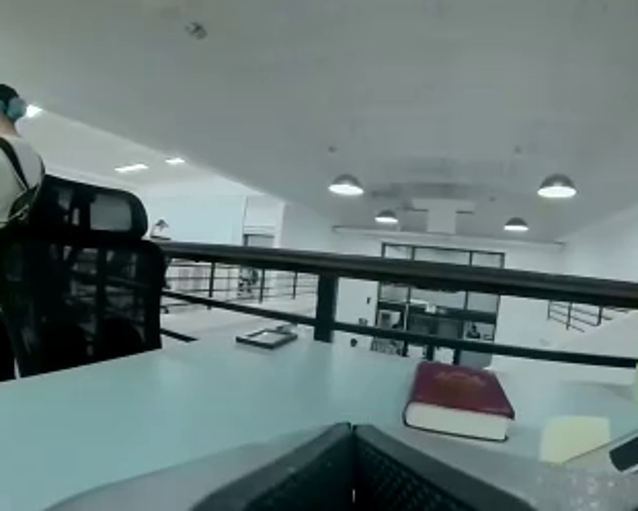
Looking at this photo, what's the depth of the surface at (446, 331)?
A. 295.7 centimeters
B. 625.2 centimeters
B

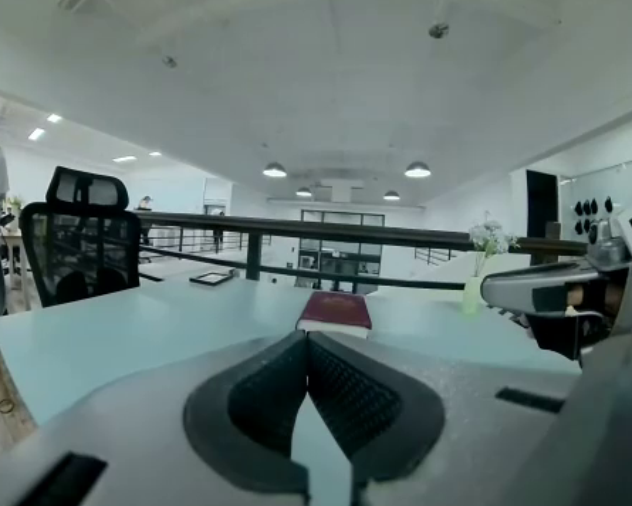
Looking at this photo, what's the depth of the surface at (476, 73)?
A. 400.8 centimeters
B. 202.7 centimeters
B

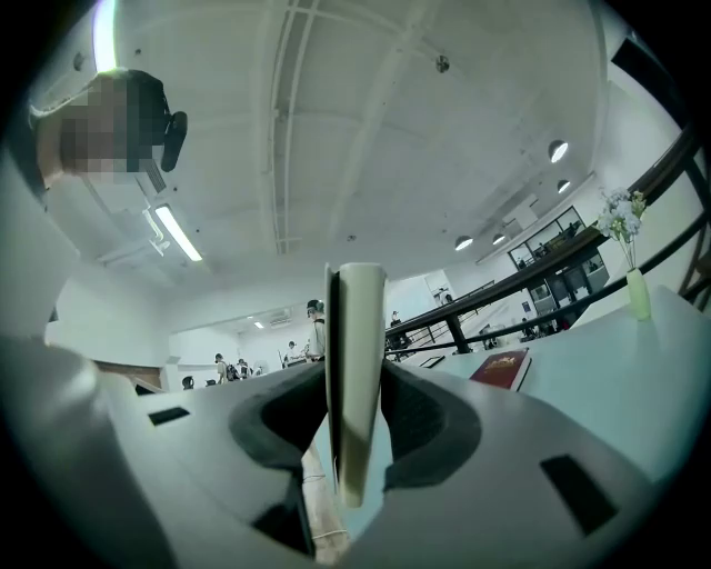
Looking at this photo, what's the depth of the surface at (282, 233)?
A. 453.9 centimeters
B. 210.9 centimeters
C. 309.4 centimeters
C

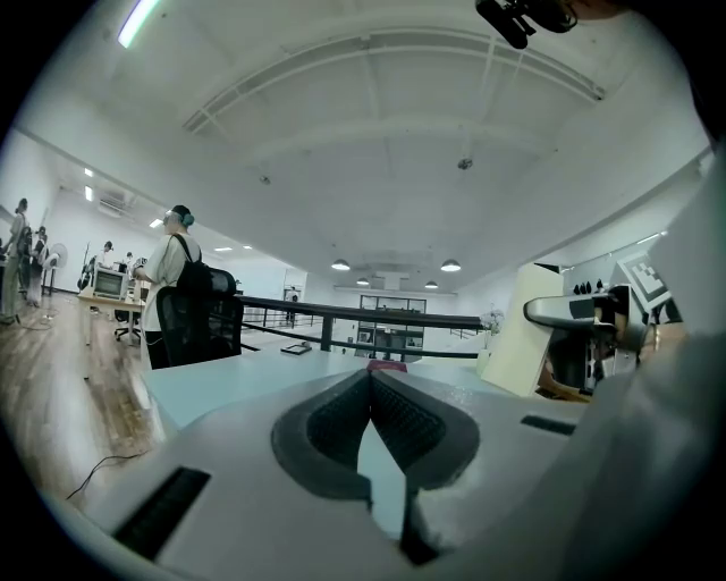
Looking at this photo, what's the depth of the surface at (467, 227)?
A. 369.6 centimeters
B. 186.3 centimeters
A

